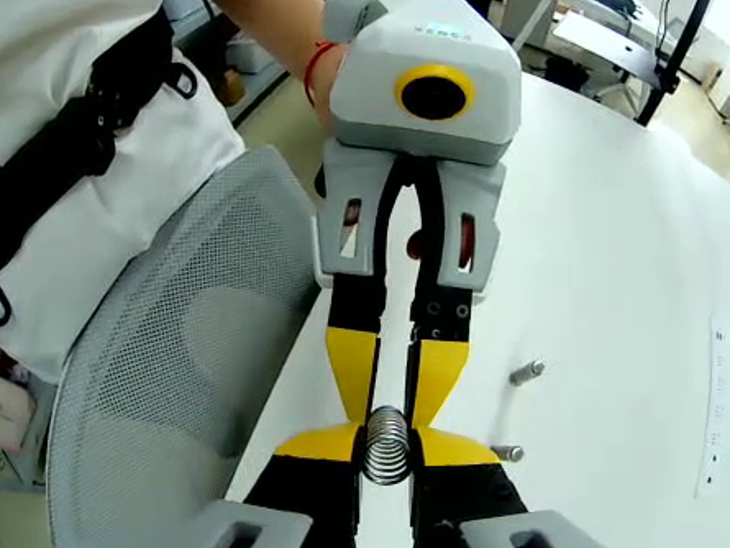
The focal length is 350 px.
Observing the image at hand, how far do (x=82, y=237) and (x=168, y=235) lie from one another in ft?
0.29

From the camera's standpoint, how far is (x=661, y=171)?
1.590 ft

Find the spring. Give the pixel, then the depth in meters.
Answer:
(387, 445), 0.102 meters

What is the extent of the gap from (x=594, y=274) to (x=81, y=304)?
545 millimetres

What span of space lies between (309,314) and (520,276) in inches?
9.74

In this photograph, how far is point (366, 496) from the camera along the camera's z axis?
0.28 metres

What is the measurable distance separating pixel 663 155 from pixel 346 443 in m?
0.82

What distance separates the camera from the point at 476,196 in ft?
0.48

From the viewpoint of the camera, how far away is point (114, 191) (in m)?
0.18

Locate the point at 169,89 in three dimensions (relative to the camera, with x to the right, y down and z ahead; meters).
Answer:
(-0.145, -0.133, 0.199)

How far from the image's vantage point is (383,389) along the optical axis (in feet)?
1.08

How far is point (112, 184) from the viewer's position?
0.571 feet

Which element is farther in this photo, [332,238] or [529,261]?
[529,261]

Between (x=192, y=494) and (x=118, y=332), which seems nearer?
(x=118, y=332)

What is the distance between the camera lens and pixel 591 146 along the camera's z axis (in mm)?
499

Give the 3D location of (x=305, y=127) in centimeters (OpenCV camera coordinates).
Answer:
(-29.4, -71.7, 158.4)

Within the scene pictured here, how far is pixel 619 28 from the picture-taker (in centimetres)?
119.4

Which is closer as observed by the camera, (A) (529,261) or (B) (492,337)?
(B) (492,337)
